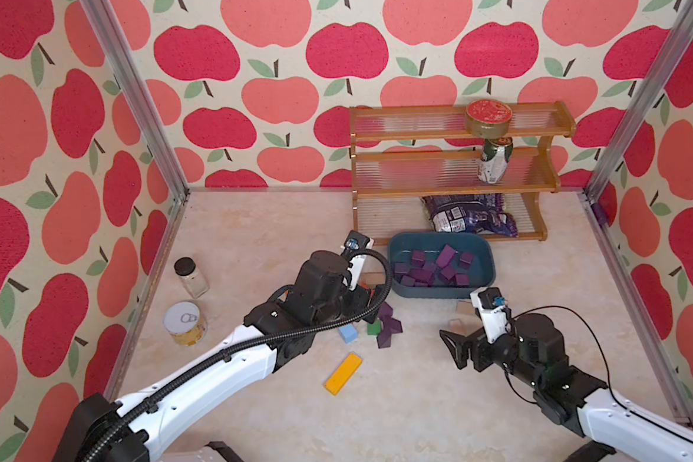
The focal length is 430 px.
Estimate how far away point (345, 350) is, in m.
0.931
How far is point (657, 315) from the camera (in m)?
0.997
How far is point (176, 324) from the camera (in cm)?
90.4
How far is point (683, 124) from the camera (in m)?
0.926
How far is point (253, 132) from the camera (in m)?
1.130
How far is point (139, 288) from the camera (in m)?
1.069
